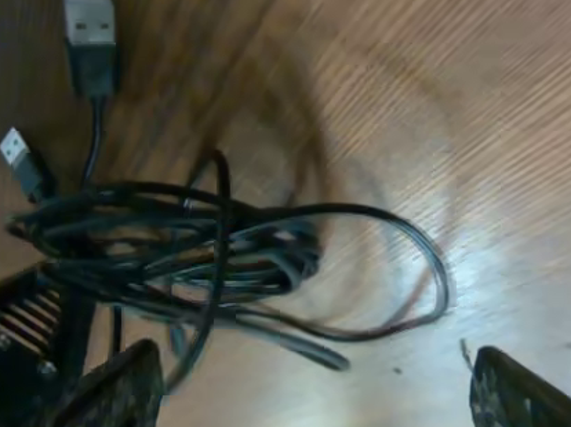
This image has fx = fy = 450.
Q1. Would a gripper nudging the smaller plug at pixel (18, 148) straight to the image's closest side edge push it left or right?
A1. left

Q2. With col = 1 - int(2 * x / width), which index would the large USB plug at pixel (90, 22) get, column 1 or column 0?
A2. column 1

